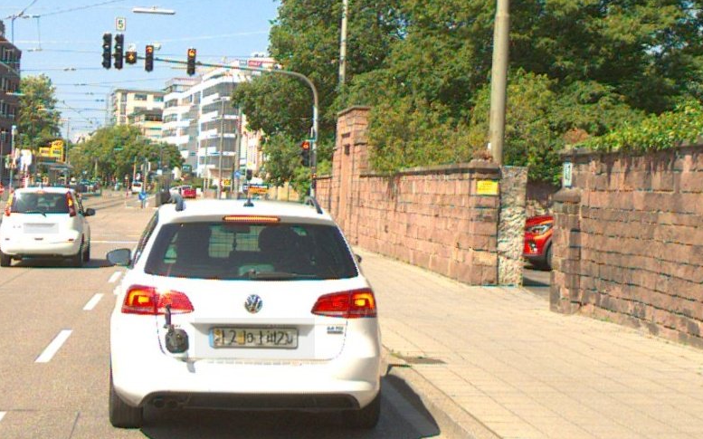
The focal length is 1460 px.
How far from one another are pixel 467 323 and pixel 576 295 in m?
3.47

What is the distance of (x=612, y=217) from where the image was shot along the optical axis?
18.0 meters

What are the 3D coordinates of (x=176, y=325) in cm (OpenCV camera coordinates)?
(-99, 57, 825)

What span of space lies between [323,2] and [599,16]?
52.2 ft

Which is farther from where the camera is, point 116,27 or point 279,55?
point 279,55

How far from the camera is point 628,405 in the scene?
1021cm

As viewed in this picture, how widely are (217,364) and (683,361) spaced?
19.9 feet

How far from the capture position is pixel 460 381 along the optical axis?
11244 mm

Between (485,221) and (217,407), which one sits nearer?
(217,407)

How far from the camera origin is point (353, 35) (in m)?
57.9

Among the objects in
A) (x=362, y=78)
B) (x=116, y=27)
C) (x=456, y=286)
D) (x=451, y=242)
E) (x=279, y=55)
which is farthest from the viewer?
(x=279, y=55)

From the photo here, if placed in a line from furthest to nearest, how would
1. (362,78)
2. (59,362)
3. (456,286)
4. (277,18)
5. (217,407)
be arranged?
(277,18)
(362,78)
(456,286)
(59,362)
(217,407)

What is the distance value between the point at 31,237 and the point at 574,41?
24249 millimetres

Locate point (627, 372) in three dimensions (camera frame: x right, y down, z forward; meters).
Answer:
(2.24, 1.18, 12.16)

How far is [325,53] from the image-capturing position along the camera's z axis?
57.5 meters

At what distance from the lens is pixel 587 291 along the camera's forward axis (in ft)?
62.6

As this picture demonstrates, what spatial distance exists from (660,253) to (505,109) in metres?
13.7

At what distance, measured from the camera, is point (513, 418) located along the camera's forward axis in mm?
9371

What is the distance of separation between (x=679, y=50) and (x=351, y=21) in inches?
515

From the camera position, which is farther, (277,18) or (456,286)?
(277,18)

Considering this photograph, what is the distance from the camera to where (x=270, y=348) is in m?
8.44

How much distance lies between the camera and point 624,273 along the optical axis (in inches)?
685

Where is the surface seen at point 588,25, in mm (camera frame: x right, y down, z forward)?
(7251, -5677, 45507)
